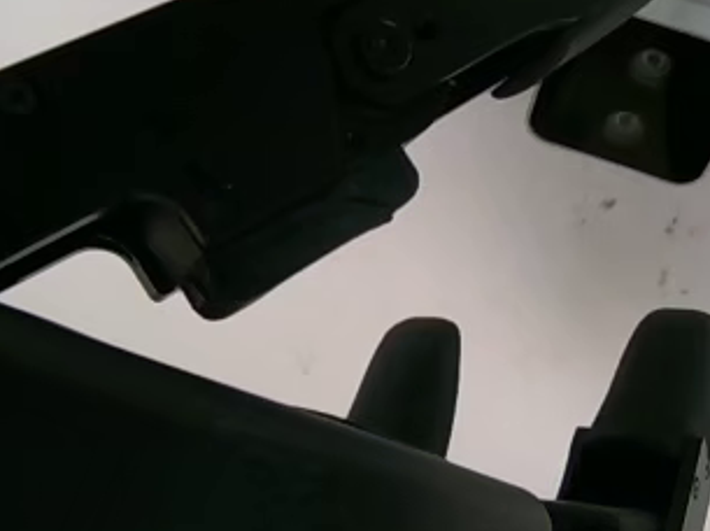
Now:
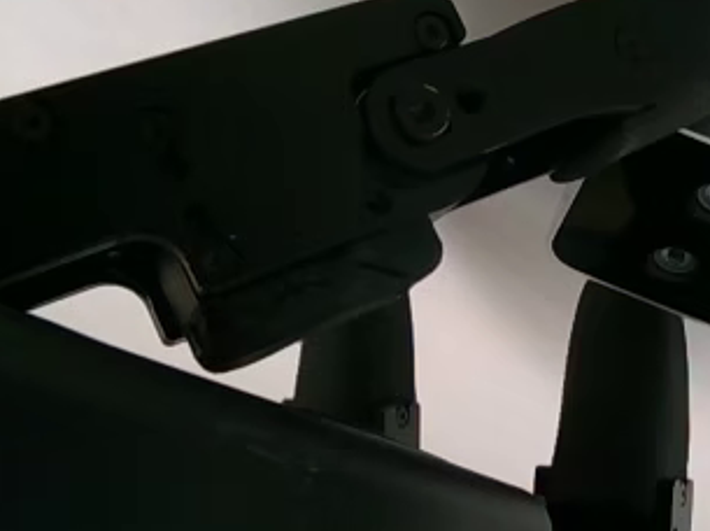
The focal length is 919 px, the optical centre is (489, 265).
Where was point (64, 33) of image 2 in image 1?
out of view
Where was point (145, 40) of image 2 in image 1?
out of view
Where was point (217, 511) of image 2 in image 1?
on the gripper
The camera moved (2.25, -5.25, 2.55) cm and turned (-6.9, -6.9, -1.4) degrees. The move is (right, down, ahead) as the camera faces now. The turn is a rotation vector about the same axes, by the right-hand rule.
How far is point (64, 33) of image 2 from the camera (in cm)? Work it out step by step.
Match in image 1: out of view, so can't triangulate
Depth: about 20.2 cm
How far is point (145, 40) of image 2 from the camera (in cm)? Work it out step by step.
Match in image 1: out of view, so can't triangulate
Depth: about 19.3 cm
